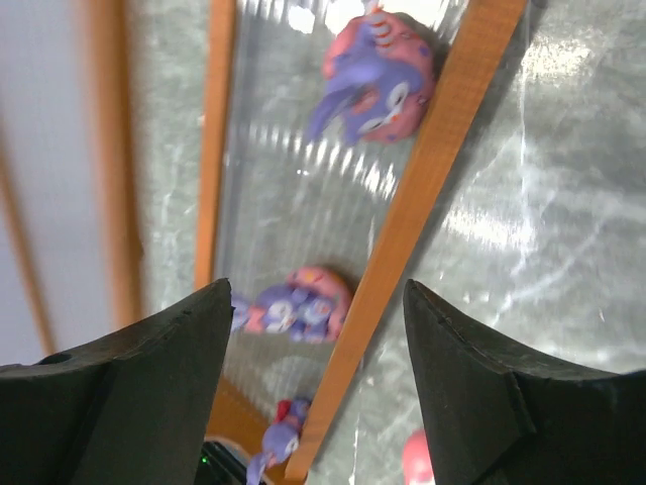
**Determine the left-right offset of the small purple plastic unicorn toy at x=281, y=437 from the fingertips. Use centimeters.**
3.8 cm to the left.

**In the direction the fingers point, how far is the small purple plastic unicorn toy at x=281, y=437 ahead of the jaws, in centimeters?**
Around 0.8 cm.

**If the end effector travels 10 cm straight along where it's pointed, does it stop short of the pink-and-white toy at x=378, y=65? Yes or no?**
No.

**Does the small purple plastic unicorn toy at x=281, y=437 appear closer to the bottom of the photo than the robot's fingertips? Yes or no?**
Yes.

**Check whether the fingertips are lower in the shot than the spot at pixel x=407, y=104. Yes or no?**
Yes.

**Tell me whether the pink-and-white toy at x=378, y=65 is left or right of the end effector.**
Right.

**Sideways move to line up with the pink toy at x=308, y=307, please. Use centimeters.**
1.1 cm to the left.

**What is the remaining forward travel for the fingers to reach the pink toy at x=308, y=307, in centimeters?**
Around 6.2 cm.

